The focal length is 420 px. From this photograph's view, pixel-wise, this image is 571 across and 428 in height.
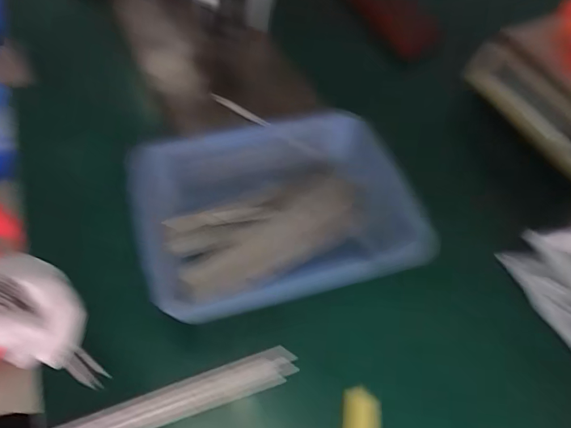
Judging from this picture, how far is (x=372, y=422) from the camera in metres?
0.432

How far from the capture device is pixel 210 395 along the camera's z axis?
445mm

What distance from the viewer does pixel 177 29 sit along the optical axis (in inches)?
28.64

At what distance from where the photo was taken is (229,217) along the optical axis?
53.7 centimetres

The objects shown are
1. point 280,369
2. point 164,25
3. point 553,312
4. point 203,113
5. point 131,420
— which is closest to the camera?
point 131,420

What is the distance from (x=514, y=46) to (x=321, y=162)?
0.355 metres

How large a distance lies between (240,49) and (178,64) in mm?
111

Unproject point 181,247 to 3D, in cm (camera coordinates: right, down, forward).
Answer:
(-12.4, 3.9, 49.6)

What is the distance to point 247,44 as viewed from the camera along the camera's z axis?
2.303 feet

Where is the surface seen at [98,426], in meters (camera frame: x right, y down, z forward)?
(-0.188, 0.213, 0.418)

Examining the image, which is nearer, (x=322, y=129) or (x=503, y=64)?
(x=322, y=129)

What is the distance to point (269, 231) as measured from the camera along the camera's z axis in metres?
0.537

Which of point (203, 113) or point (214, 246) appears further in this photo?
point (203, 113)

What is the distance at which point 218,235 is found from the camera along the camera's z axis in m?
0.518

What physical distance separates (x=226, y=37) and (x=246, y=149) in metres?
0.266

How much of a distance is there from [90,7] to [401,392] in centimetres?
87.1

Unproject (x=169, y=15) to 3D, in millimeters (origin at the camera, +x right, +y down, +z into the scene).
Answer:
(-206, -349, 739)

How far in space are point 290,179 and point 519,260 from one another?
0.310 m

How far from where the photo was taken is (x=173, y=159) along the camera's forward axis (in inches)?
20.74

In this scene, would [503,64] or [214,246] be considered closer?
[214,246]

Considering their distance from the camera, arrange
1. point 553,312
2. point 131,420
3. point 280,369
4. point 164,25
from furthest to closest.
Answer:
point 164,25, point 553,312, point 280,369, point 131,420

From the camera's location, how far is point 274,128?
57.1cm

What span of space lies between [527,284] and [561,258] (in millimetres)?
54
